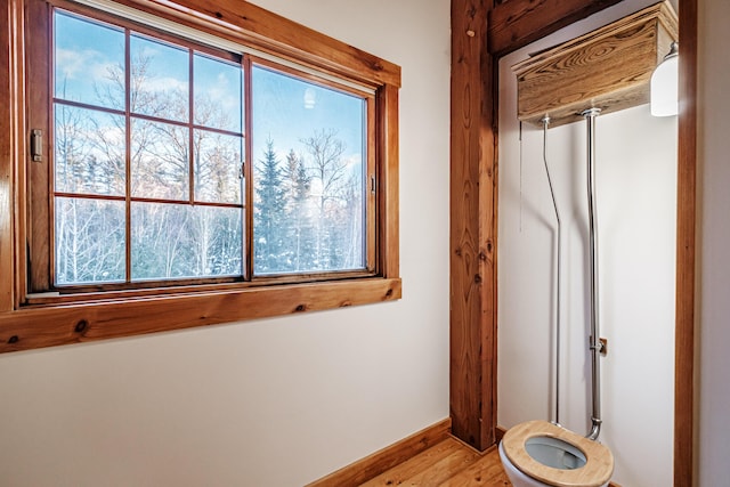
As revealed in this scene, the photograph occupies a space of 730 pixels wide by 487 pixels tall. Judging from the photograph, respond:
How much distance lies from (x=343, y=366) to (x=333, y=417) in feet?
0.77

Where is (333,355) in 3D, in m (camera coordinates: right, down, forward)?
(-0.15, 0.52, 1.62)

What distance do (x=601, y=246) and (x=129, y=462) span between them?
2.05 metres

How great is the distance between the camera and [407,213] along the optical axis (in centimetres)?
189

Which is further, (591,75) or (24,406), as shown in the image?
(591,75)

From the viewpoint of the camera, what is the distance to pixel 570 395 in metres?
1.72

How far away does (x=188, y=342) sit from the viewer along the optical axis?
126 cm

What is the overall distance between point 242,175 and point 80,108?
543 millimetres

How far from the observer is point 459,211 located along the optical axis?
6.64 ft

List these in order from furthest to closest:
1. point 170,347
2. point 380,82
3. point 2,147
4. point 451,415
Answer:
point 451,415 > point 380,82 > point 170,347 > point 2,147

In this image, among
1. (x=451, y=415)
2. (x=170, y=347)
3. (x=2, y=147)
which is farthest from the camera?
(x=451, y=415)

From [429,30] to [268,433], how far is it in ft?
7.23

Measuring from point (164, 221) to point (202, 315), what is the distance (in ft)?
1.22

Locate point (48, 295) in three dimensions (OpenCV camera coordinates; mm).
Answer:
(-977, 162, 1074)

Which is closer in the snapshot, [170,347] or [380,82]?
[170,347]

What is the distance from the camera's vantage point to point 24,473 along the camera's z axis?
102 cm

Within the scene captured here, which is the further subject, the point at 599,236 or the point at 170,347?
the point at 599,236

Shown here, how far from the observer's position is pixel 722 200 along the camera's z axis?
2.21 feet

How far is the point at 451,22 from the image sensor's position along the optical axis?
2.07 metres

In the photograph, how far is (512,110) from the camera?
194 centimetres

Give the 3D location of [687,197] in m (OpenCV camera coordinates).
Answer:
(0.67, -0.09, 0.72)

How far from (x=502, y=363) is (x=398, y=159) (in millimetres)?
1312

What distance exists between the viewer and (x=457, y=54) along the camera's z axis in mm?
2029
